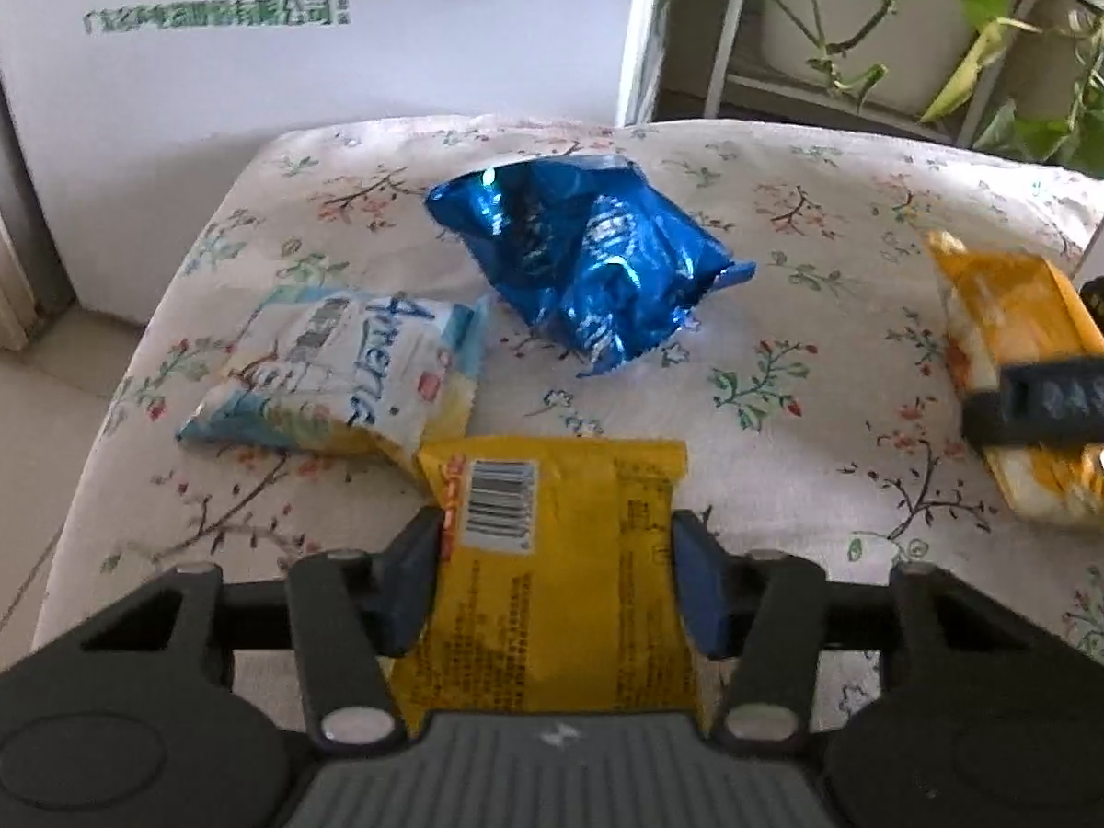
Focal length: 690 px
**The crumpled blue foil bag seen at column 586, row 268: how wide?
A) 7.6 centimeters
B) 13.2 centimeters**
A) 7.6 centimeters

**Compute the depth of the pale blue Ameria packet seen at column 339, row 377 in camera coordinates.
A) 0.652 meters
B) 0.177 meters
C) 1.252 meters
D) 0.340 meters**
B) 0.177 meters

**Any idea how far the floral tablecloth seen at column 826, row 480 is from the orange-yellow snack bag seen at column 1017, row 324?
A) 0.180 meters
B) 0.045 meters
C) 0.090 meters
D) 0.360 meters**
C) 0.090 meters

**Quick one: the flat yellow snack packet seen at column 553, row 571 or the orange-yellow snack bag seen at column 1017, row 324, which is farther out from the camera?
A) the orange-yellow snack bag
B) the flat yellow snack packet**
A) the orange-yellow snack bag

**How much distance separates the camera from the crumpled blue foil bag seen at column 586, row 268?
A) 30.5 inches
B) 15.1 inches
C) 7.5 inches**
C) 7.5 inches

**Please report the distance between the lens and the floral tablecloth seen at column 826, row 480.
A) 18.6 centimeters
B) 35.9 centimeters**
A) 18.6 centimeters

